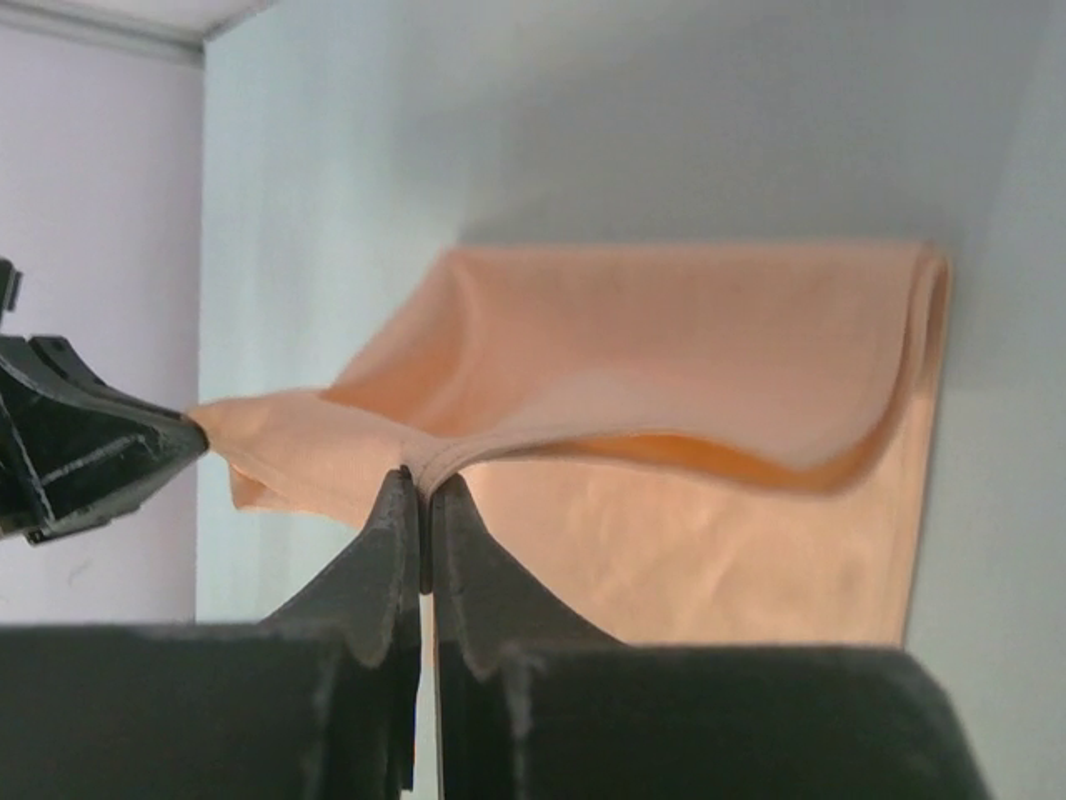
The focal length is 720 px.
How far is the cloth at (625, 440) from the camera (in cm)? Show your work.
Real span ≈ 26.8 cm
Edges: (210, 438), (928, 443)
Span in the image = √((928 - 210)² + (443 - 438)²) = 718 px
Distance from the camera = focal length × real span / span in the image = 720 × 26.8 / 718 = 26.9 cm
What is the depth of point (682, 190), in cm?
28.9
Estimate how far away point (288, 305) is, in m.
0.604
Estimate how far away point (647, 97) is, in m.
0.301
